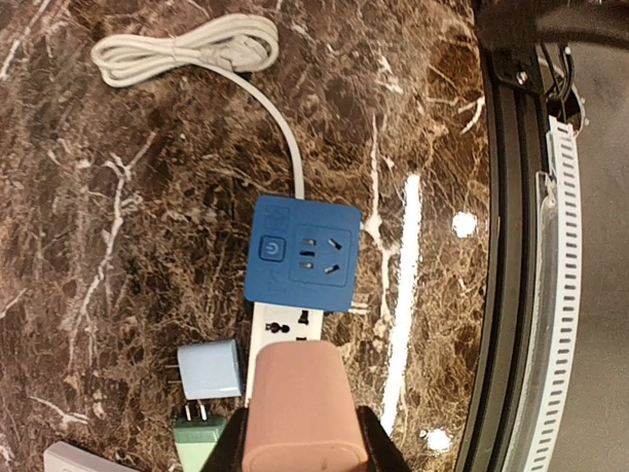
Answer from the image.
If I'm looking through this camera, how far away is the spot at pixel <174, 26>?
The camera is 0.300 m from the spot at pixel <174, 26>.
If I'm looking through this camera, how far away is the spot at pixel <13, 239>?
The camera is 0.257 m from the spot at pixel <13, 239>.
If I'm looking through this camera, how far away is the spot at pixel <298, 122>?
The camera is 0.296 m from the spot at pixel <298, 122>.
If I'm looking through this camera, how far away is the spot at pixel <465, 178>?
The camera is 0.303 m from the spot at pixel <465, 178>.
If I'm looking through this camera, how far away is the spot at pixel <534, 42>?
The camera is 0.074 m from the spot at pixel <534, 42>.
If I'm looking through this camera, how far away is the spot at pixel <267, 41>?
The camera is 0.269 m from the spot at pixel <267, 41>.
